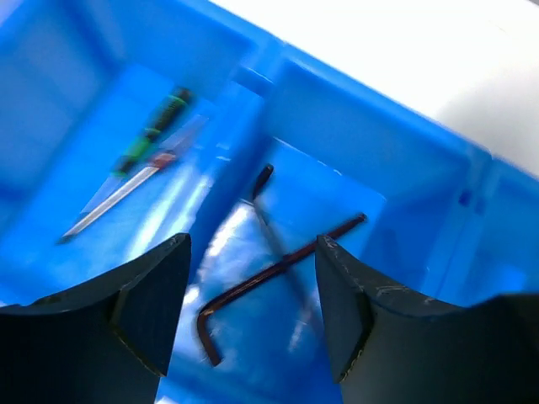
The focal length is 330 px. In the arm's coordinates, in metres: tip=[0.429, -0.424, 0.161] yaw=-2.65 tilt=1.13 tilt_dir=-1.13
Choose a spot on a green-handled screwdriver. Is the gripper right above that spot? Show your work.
Green-handled screwdriver: at (156, 128)
Where the gripper would land: (239, 264)
Gap right in the picture ≈ -0.076 m
Gap up in the picture ≈ 0.113 m
Picture right, in the arm's axes = (cos(yaw), sin(yaw)) = (cos(-2.65), sin(-2.65)) = (-0.882, -0.472)
Picture up, in the arm's axes = (-sin(yaw), cos(yaw)) = (0.472, -0.882)
Move = gap right · picture right + gap up · picture up = -0.076 · (-0.882, -0.472) + 0.113 · (0.472, -0.882) = (0.120, -0.064) m
Target = tip + move = (0.429, -0.424) + (0.120, -0.064) = (0.549, -0.488) m
Distance to move = √(0.120² + (-0.064)²) = 0.136 m
Lined up (within 0.02 m)? 0.136 ≥ 0.02, so no
